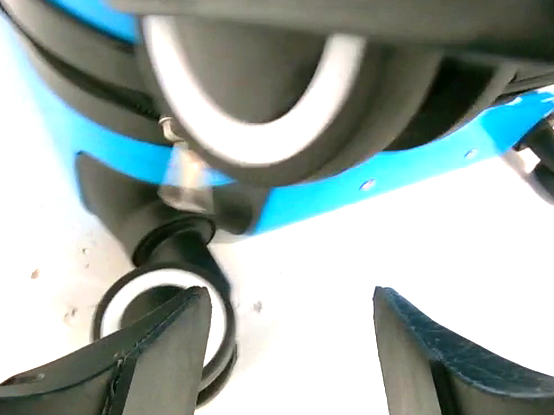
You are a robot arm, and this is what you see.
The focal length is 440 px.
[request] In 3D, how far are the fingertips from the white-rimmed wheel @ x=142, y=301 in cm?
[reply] 6.5 cm
